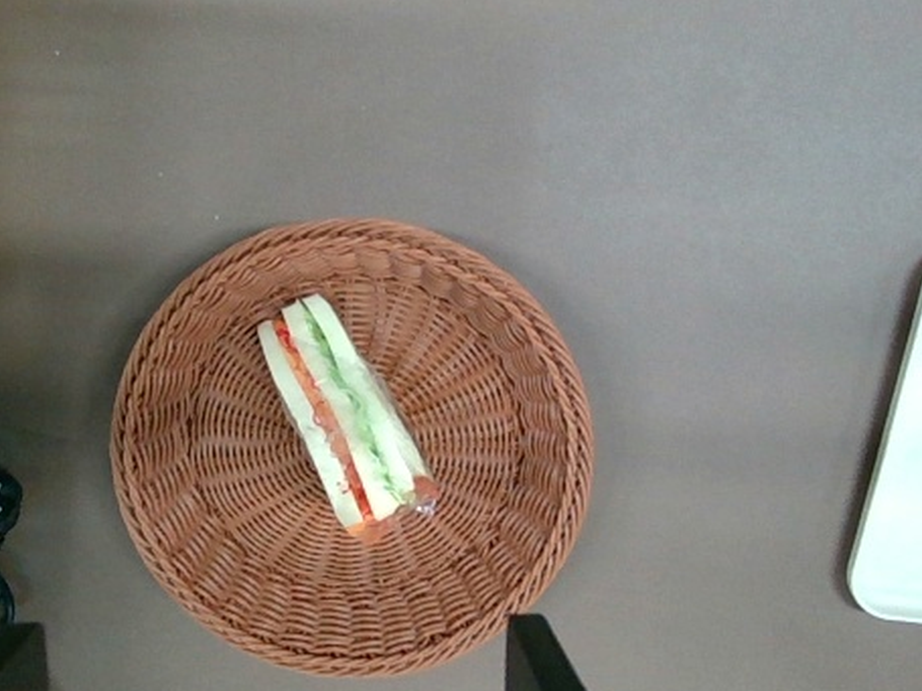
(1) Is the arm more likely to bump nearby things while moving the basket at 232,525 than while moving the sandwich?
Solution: yes
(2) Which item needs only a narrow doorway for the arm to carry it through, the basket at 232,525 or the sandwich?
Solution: the sandwich
